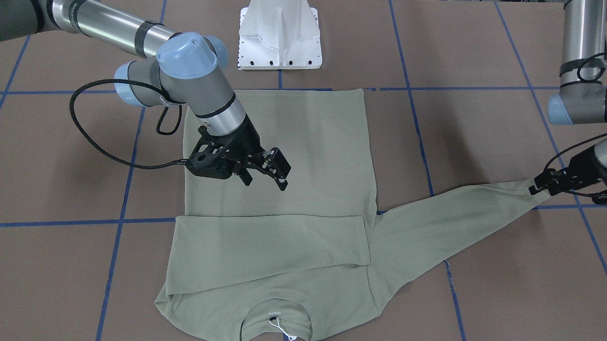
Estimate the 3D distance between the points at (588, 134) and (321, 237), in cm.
86.8
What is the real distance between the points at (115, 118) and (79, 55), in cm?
28.1
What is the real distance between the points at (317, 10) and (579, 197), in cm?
98.0
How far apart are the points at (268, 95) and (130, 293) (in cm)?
62.9
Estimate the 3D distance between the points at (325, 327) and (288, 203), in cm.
30.3
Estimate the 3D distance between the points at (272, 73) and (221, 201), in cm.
44.1
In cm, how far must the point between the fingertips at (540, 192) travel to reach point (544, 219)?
7.4
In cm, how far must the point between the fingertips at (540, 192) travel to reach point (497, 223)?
14.0
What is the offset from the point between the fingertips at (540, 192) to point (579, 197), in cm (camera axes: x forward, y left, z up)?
3.9, -13.5, -1.8
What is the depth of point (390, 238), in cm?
81.5
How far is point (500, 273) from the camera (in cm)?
79.6
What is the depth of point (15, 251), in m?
0.770
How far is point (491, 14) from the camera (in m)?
1.184
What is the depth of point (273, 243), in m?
0.801
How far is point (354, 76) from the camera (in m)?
1.030
